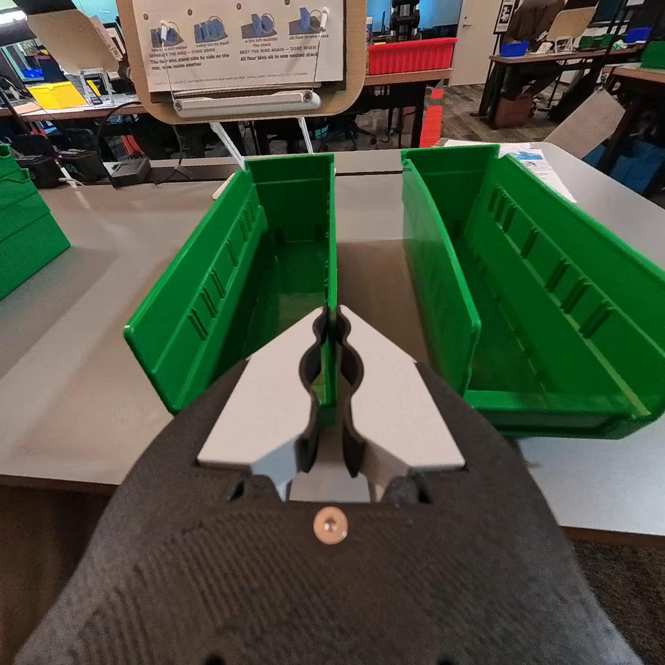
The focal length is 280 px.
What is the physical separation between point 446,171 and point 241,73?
1.038 ft

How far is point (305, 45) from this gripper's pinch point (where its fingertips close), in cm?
42.4

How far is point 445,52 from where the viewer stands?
4.451 feet

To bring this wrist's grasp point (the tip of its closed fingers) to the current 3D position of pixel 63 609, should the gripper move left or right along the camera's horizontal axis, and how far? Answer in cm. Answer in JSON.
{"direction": "left", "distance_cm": 4.2}

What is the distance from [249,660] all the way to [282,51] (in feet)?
1.771

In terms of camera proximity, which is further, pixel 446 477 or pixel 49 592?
pixel 49 592

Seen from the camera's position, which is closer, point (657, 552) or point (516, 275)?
point (516, 275)

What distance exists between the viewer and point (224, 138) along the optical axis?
0.479 meters

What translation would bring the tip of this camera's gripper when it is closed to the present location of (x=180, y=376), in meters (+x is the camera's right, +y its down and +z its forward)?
(-0.091, 0.041, 0.015)

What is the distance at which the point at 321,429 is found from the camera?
20.1 cm

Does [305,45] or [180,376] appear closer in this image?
[180,376]

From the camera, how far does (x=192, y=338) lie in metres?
0.182

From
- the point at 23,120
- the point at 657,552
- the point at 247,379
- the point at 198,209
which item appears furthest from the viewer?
the point at 23,120

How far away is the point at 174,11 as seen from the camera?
1.218 feet

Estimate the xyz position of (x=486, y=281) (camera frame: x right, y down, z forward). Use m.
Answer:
(0.165, -0.054, 0.298)

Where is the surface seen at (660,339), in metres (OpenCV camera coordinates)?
(0.162, 0.004, 0.138)

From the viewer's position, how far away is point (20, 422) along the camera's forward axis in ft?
0.725

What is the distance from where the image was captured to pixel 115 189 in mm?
597

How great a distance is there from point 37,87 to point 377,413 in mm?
2752

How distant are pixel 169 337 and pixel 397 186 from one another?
486mm

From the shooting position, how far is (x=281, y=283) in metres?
0.323

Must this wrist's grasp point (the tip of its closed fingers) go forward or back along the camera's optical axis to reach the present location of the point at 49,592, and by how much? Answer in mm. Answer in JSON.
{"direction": "forward", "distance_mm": 134}

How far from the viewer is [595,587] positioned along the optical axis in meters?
0.646

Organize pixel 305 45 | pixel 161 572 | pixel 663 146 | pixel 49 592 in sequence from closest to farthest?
pixel 161 572 → pixel 49 592 → pixel 305 45 → pixel 663 146

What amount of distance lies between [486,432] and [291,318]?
0.751 feet

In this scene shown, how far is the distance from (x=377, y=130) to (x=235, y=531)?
4754 mm

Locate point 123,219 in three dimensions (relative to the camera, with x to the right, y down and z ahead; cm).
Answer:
(-36.4, -19.7, 48.5)
